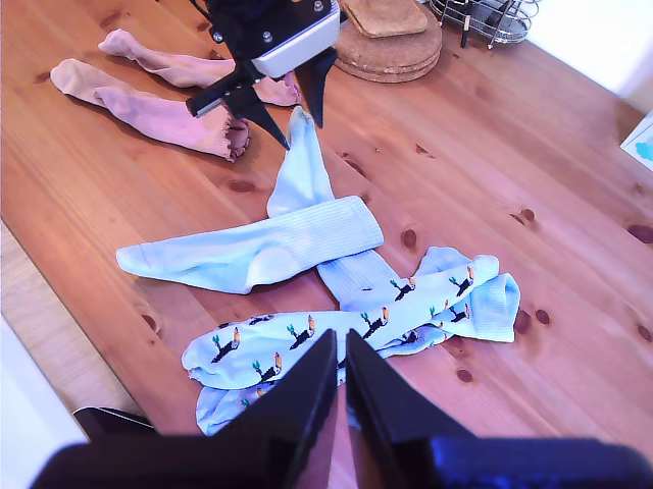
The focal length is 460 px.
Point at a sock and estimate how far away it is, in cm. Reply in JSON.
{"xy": [161, 119], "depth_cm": 51.2}
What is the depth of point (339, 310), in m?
0.428
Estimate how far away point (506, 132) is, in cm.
60.2
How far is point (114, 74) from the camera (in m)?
0.565
